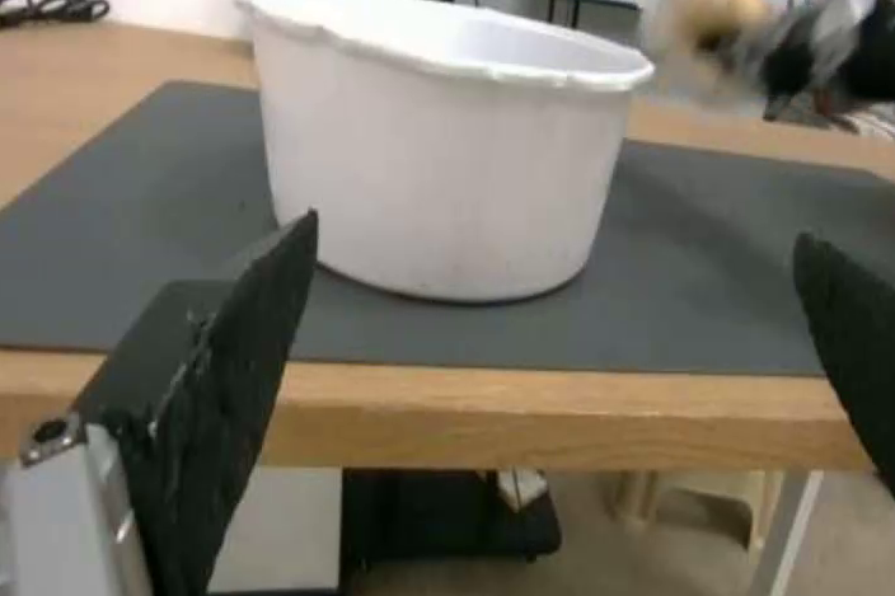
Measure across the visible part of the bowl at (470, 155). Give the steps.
Real size ≈ 18.3 cm
Endpoints: (262, 121), (610, 179)
Apparent size = sqrt((610 - 262)^2 + (179 - 121)^2) = 353 px
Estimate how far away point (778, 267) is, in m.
0.441
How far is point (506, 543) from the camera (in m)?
1.226
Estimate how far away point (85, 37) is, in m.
0.675
